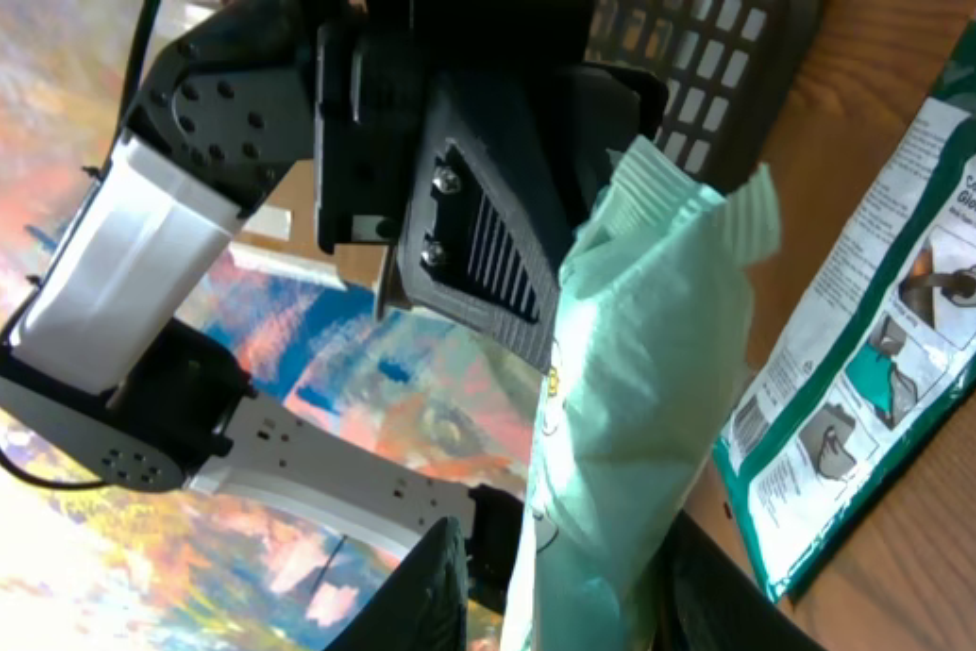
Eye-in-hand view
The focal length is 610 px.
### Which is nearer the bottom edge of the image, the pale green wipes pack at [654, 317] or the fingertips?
The fingertips

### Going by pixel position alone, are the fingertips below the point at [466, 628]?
No

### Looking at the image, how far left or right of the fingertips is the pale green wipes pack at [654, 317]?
Right by 1.3 centimeters

